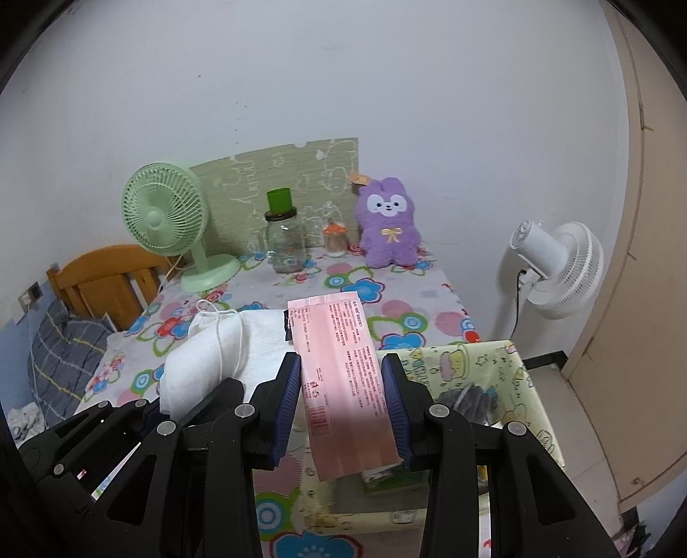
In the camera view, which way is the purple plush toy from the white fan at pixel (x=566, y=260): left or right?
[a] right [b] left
b
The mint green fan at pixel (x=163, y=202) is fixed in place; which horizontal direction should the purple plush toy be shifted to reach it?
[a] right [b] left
b
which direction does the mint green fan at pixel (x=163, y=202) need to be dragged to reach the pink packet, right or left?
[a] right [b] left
a
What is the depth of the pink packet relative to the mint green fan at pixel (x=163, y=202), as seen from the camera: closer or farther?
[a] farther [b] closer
b
